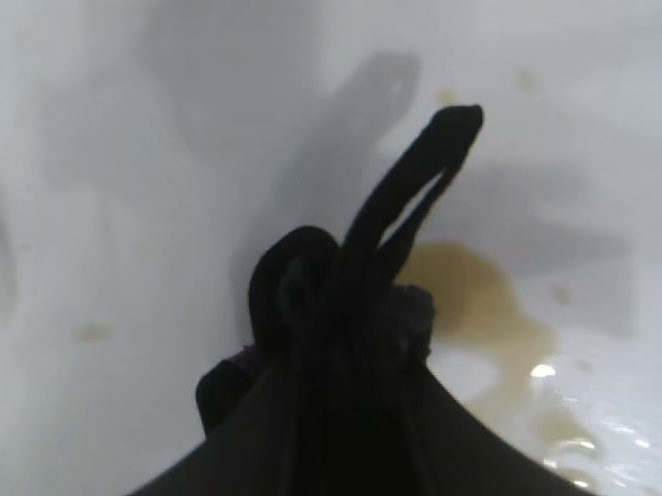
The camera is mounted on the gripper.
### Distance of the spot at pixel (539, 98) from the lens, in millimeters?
I'd say 132 mm.

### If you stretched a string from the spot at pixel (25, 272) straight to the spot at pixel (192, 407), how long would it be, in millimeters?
Approximately 65 mm.

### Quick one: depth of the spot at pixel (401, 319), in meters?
It's 0.122 m away.

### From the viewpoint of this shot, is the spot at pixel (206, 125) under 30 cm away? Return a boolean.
True

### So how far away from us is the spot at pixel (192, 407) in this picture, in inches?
Around 6.0 in.

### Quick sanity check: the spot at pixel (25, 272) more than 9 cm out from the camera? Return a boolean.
True

